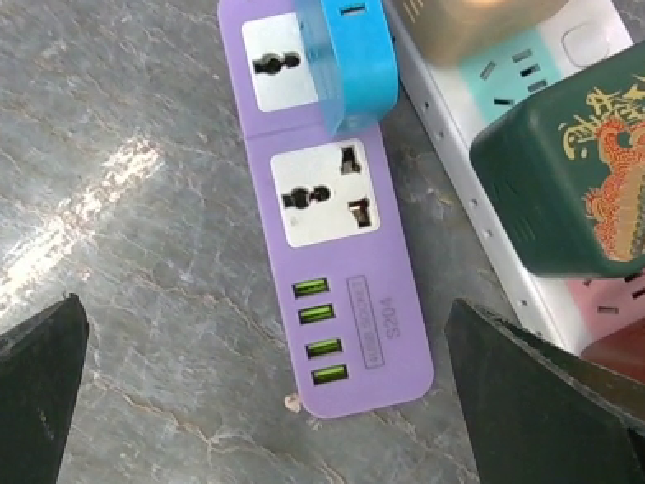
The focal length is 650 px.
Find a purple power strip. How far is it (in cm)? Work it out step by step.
Pixel: (356, 275)
Edges: (259, 208), (391, 179)
Size in pixels = sqrt((391 - 259)**2 + (208 - 179)**2) = 135 px
Physical size ~ 4.8 cm
Distance from the camera = focal length * physical size / size in pixels = 650 * 4.8 / 135 = 23.1 cm
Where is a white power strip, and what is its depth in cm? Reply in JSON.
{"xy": [571, 313], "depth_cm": 22.6}
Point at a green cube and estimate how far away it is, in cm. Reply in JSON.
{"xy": [631, 160], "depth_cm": 15.3}
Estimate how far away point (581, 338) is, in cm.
22.6
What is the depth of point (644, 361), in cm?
18.4
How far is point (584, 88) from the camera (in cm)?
15.5
